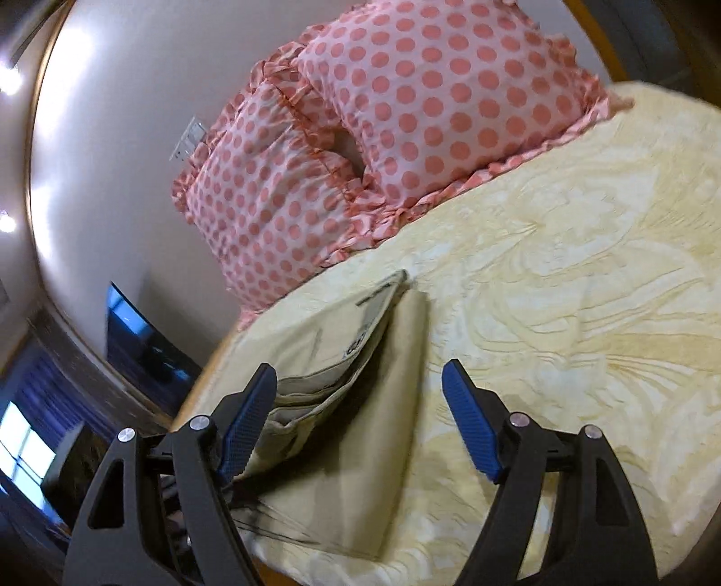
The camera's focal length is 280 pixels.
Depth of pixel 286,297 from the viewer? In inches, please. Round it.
The camera is 23 inches from pixel 286,297.

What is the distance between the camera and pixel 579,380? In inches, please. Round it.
4 inches or so.

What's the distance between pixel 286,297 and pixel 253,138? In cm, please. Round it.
Around 35 centimeters.

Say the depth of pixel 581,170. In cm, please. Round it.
Somewhere near 19 centimeters.

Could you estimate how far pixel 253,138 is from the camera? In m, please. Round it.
Depth: 0.47 meters.

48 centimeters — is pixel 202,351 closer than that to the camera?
No.

